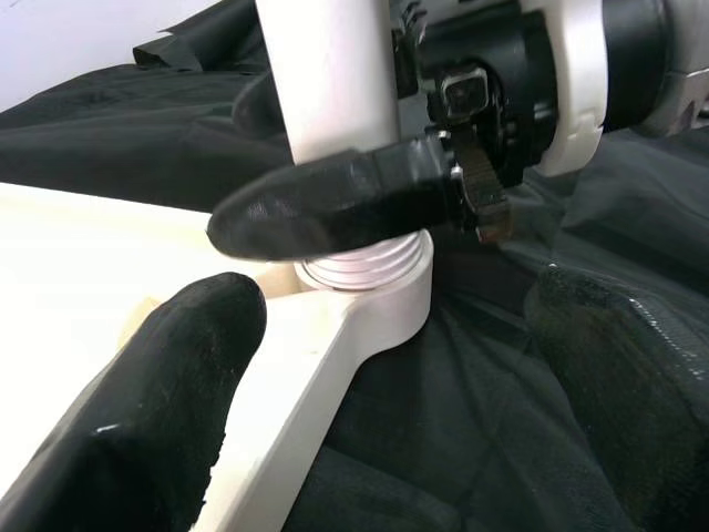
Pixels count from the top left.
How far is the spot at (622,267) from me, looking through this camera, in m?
Approximately 0.207 m

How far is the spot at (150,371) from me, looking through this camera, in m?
Approximately 0.061 m

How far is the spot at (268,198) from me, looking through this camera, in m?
Approximately 0.114 m

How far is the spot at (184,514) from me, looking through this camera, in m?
Approximately 0.064 m

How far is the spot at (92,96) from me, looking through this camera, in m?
Approximately 0.425 m

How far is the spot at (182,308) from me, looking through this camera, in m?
Approximately 0.075 m

